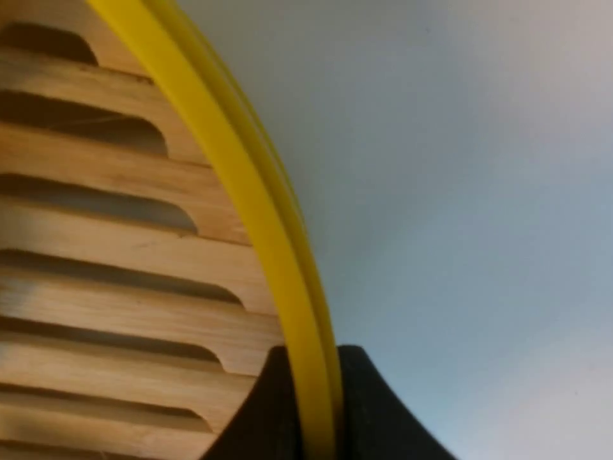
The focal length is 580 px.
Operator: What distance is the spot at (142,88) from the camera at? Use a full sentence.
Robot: The distance from the camera to the spot at (142,88) is 4.2 inches.
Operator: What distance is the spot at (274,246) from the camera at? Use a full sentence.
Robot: The distance from the camera to the spot at (274,246) is 3.0 inches.
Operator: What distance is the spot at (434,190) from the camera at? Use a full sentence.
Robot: The distance from the camera to the spot at (434,190) is 5.6 inches.
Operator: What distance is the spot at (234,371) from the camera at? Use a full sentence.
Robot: The distance from the camera to the spot at (234,371) is 4.9 inches.
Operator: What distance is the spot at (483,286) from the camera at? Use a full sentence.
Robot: The distance from the camera to the spot at (483,286) is 6.0 inches.
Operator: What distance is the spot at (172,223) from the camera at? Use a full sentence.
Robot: The distance from the camera to the spot at (172,223) is 4.7 inches.
